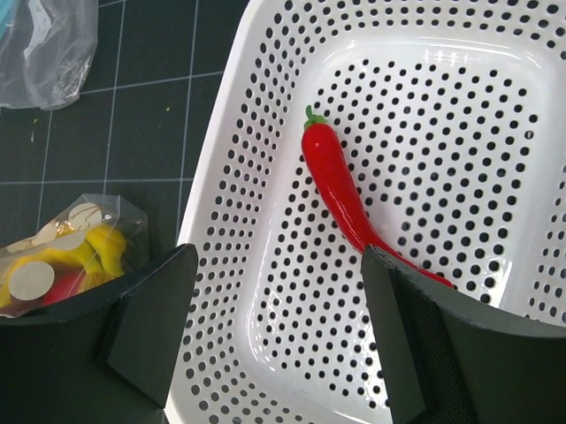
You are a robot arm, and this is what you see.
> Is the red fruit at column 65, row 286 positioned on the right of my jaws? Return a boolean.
false
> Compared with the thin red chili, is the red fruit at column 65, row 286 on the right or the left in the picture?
left
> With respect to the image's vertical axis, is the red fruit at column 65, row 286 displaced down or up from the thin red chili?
down
